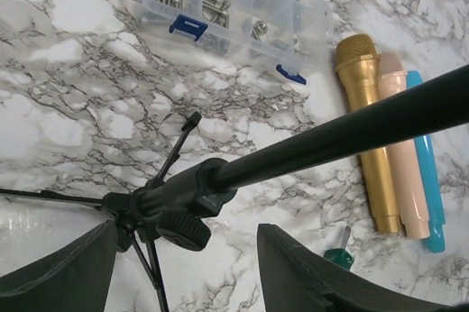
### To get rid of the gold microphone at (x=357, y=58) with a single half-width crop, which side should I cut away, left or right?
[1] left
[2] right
[2]

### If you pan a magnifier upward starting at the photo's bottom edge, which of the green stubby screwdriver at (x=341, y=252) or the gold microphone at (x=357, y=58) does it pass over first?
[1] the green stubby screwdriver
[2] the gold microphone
[1]

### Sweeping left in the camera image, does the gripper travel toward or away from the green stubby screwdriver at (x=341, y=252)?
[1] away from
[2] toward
[1]

